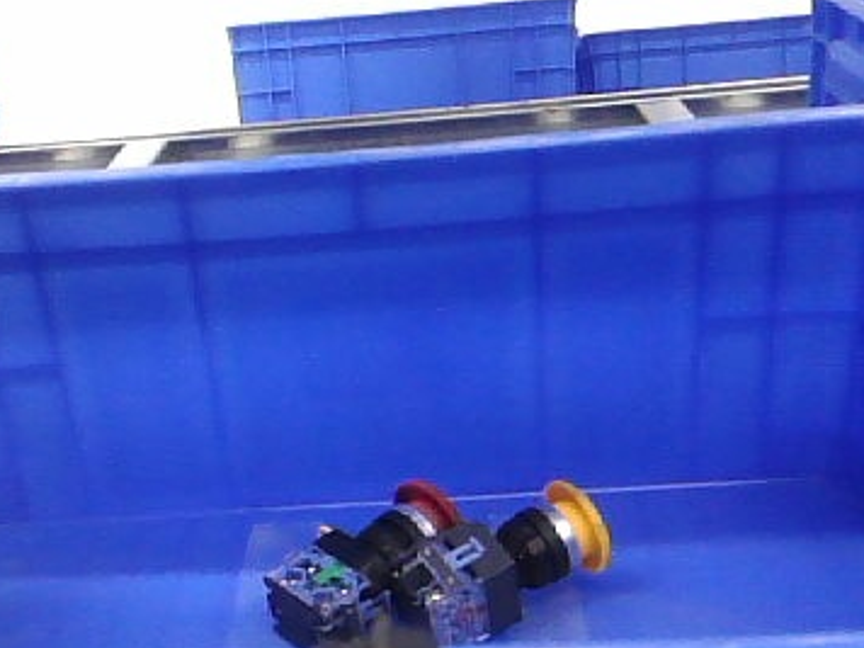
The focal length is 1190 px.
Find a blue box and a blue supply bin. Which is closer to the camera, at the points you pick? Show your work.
Blue box: at (751, 49), depth ≈ 179.0 cm
Blue supply bin: at (491, 52), depth ≈ 148.0 cm
Depths: 148.0 < 179.0
Closer to the camera: blue supply bin
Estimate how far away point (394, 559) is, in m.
0.456
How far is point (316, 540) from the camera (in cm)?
46.5
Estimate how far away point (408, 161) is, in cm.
46.4
